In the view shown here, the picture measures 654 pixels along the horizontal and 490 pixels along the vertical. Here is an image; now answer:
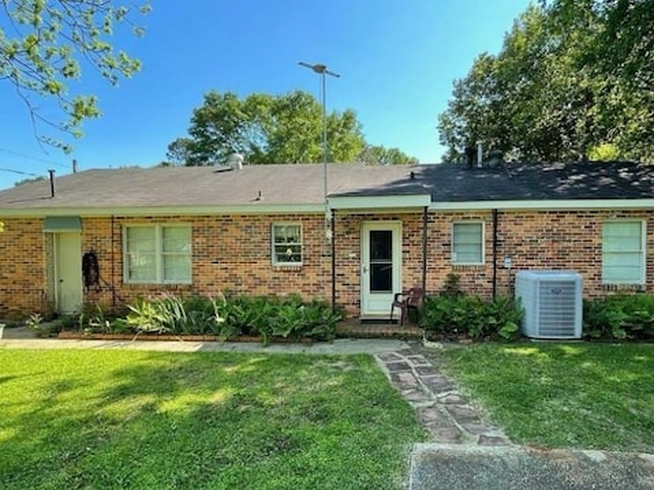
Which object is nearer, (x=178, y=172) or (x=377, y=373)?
(x=377, y=373)

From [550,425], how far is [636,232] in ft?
21.4

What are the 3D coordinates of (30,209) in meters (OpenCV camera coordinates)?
(-6.79, -0.80, 10.01)

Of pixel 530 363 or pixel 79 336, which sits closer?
pixel 530 363

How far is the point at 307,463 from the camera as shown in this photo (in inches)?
129

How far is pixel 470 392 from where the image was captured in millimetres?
4730

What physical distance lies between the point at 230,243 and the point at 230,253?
0.22m

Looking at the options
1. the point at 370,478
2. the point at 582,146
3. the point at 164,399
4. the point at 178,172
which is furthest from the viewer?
the point at 582,146

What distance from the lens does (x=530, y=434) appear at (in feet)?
11.8

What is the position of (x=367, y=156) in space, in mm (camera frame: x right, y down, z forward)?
(4163, -8684, 39965)

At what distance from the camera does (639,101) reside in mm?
12853

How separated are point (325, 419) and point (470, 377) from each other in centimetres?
226

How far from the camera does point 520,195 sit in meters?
8.33

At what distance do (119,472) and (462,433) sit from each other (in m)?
2.98

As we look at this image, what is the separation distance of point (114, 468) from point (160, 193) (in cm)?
836

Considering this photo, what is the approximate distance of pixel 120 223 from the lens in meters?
10.1

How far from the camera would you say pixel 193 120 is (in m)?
32.2

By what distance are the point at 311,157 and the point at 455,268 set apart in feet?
74.5

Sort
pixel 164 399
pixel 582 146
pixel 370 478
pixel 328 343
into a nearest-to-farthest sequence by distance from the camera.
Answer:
pixel 370 478 < pixel 164 399 < pixel 328 343 < pixel 582 146

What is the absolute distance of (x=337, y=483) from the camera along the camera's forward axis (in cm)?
297

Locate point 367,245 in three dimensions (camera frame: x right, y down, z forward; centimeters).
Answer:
(95, 1, 908)

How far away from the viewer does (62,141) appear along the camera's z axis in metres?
6.20
